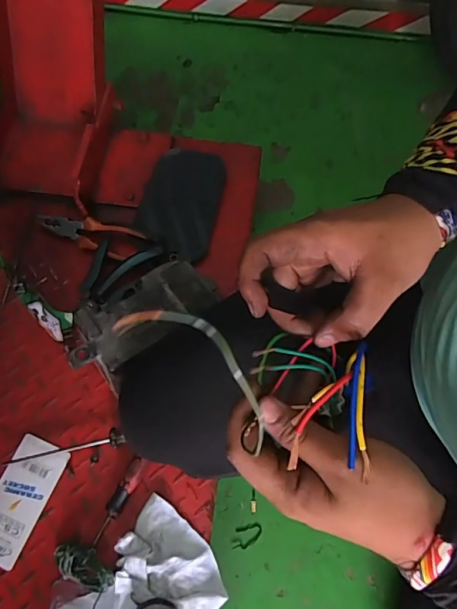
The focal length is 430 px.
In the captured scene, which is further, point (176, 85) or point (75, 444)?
point (176, 85)

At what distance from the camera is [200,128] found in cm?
94.1

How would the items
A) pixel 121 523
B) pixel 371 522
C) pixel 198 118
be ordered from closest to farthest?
1. pixel 371 522
2. pixel 121 523
3. pixel 198 118

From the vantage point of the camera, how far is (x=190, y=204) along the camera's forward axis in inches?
26.38

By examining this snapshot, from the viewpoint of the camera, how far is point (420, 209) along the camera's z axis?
0.283m

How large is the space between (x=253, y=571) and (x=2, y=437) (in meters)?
0.417

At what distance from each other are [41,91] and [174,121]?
0.300 m

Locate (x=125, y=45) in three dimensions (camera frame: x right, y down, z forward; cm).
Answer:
(-24.4, -61.4, 102.3)

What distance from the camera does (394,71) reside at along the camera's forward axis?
3.219ft

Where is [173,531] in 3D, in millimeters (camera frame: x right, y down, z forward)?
(-69, 284, 540)

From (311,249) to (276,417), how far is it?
4.24 inches

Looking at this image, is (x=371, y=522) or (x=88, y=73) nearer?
(x=371, y=522)

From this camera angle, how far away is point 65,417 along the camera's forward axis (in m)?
0.590

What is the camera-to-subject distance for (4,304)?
645 millimetres

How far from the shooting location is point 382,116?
939 millimetres

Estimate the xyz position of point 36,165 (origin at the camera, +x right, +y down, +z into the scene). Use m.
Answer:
(-0.308, -0.223, 0.690)

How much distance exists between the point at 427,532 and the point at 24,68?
2.706ft

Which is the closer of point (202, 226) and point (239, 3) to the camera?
point (202, 226)

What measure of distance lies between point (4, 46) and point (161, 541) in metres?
0.765

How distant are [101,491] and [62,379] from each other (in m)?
0.161

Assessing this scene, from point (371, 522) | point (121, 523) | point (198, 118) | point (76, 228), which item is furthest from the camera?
point (198, 118)

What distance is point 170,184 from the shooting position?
0.673 meters

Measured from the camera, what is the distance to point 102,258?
0.647 m
